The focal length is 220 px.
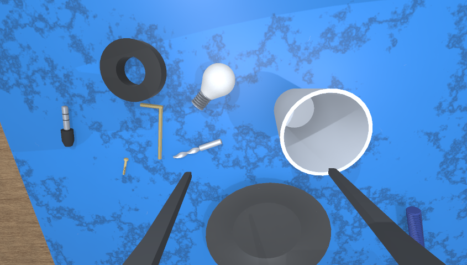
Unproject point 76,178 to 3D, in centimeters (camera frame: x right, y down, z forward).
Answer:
(-21.7, 6.2, 30.2)

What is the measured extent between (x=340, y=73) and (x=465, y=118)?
0.552ft

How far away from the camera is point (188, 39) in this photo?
0.25m

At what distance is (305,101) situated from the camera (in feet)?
0.86

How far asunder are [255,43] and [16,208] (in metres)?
1.71

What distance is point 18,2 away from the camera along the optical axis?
9.37 inches

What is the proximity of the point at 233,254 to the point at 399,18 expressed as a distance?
0.36m

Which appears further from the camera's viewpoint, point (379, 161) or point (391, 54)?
point (379, 161)

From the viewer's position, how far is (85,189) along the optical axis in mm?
308

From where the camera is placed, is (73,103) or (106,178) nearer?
(73,103)

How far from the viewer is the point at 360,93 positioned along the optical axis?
261 millimetres

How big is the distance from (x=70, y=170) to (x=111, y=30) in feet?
0.64

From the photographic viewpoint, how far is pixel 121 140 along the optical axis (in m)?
0.28

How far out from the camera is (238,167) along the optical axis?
0.29m

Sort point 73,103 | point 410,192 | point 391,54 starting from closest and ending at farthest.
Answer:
point 391,54
point 73,103
point 410,192

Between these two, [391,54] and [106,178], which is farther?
[106,178]

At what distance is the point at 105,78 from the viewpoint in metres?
0.24

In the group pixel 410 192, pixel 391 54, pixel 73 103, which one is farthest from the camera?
pixel 410 192

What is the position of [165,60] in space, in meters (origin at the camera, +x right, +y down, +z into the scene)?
(-0.079, -0.083, 0.254)

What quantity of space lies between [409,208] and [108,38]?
1.408 feet

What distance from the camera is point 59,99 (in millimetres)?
270

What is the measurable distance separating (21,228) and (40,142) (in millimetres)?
1529

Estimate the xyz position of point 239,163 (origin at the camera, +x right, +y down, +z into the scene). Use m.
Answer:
(0.008, 0.042, 0.292)
